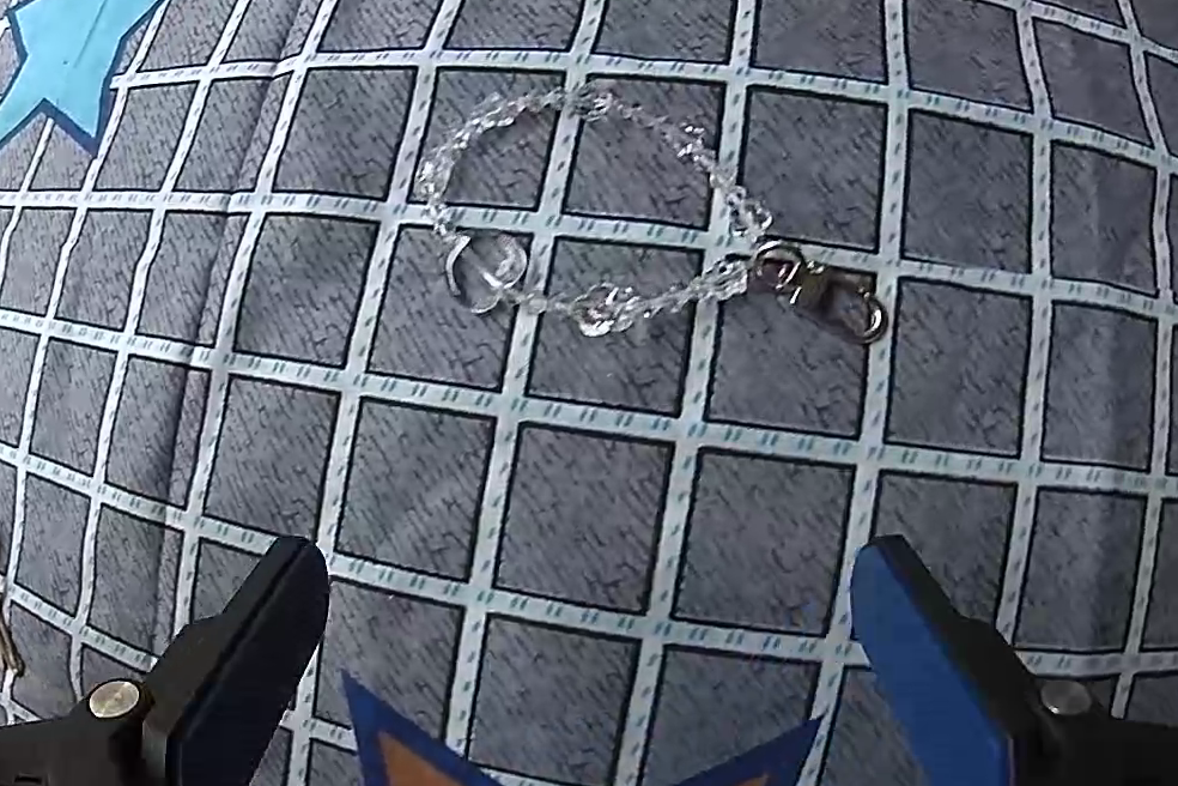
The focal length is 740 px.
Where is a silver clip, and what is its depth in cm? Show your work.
Pixel: (829, 296)
Edges: (749, 259), (887, 321)
Size in pixels = sqrt((887 - 749)^2 + (321 - 259)^2) = 151 px
Actual size: about 3.4 cm
Distance = focal length * actual size / size in pixels = 740 * 3.4 / 151 = 16.7 cm
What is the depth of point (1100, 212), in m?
0.151
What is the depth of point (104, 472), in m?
0.176
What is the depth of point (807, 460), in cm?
15.2
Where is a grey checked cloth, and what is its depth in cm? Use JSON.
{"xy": [1141, 410], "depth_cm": 14.1}
